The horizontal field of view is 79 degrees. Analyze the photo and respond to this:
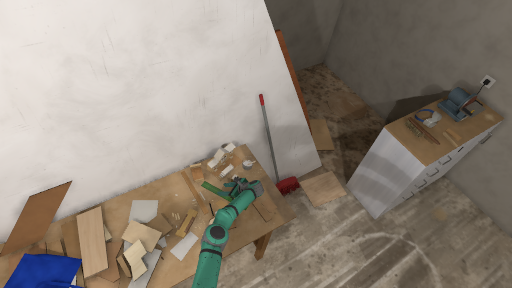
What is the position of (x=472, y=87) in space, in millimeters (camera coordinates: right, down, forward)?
(1804, -471, 2600)

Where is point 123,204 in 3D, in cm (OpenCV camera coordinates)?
(-74.1, 33.8, 174.6)

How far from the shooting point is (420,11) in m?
2.74

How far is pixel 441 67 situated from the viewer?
2762mm

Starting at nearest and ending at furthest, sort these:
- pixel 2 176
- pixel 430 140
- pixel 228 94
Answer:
pixel 2 176
pixel 228 94
pixel 430 140

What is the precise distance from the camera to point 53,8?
3.526 ft

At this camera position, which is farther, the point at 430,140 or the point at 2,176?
the point at 430,140

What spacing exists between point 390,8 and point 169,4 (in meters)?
2.47

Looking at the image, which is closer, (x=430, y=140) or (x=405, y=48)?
(x=430, y=140)

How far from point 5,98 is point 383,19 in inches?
122.11

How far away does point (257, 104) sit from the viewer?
6.429 feet

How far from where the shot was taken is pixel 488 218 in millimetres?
2874

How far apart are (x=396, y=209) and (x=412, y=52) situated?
1.48 metres

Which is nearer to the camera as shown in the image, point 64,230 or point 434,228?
point 64,230

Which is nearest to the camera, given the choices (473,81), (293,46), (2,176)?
(2,176)

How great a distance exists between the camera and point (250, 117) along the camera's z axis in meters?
2.00

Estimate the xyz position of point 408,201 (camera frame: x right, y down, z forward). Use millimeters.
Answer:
(1414, 533, 2892)

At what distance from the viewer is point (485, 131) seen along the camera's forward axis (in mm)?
2405

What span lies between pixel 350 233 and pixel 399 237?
1.406 feet

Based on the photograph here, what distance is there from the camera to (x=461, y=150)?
2.46m

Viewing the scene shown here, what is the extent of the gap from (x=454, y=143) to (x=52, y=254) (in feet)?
8.39

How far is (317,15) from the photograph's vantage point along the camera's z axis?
3.37 m

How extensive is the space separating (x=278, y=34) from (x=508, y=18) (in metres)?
1.78
